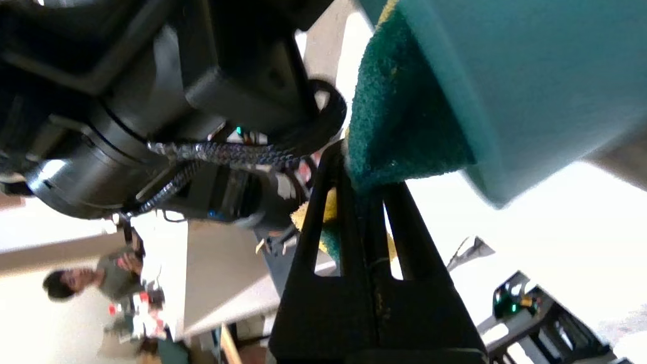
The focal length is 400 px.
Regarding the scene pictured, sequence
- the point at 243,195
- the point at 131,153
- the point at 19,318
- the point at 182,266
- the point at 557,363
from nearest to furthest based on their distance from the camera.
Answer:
the point at 131,153 < the point at 243,195 < the point at 557,363 < the point at 182,266 < the point at 19,318

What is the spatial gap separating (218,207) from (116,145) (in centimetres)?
28.8

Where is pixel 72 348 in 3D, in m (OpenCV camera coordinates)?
(-2.037, 1.349, 3.235)

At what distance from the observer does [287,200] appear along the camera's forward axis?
55.0 cm

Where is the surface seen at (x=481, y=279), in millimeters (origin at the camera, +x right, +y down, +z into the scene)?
(415, 257, 1066)

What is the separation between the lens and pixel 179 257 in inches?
58.21

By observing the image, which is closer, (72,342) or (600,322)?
(600,322)

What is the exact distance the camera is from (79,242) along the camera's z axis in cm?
328.0

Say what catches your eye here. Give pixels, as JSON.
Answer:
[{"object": "bowl", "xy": [542, 39]}]

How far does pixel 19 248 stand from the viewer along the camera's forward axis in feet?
10.298

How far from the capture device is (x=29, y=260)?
10.009 ft

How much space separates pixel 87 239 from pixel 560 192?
12.311 ft

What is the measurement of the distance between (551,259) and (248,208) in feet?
1.114

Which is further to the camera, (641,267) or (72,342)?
(72,342)

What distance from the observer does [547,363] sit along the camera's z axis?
867 mm

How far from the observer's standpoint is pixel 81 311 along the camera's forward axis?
324.8cm

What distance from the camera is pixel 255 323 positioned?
6.833 feet

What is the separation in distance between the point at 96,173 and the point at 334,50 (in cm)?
32.5
